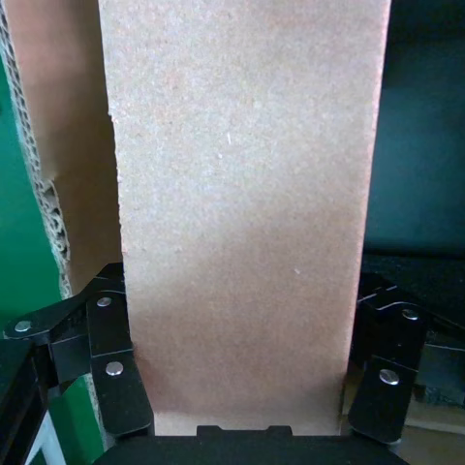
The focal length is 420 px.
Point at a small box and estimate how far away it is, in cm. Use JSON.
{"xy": [245, 184], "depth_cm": 9.8}
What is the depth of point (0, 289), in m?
1.406
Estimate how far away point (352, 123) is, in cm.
9.1
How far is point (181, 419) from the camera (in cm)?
12.1
